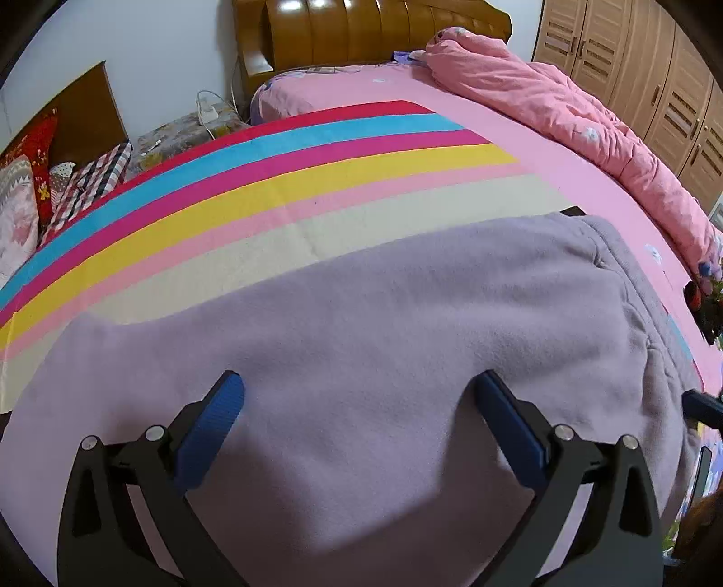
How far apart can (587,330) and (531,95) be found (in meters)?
0.853

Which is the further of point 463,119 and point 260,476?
point 463,119

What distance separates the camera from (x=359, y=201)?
0.189m

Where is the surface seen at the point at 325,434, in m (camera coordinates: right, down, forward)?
(-0.013, 0.050, 0.093)

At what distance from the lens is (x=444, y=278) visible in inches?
4.92

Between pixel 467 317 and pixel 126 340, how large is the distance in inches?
6.93

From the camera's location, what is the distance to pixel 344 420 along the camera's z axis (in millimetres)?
95

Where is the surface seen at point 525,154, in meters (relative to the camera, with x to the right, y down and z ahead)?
(0.361, -0.313, 0.477)

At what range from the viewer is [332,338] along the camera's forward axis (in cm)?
11.3

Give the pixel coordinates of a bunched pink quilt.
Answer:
[587, 131]

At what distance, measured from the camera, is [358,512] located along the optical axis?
7.7 cm

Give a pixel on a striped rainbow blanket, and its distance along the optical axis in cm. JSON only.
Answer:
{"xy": [270, 190], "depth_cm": 19.7}

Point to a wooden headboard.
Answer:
[371,32]

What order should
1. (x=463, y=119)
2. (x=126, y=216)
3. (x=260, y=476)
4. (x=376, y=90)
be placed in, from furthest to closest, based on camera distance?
(x=376, y=90)
(x=463, y=119)
(x=126, y=216)
(x=260, y=476)

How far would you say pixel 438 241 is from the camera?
0.135 meters

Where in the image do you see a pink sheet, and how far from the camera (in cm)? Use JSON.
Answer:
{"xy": [519, 135], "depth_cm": 54.6}

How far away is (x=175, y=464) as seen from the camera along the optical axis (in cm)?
5.3

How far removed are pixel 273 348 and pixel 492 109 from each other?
3.046 feet

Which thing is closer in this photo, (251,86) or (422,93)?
(422,93)

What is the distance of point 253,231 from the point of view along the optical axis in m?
0.170
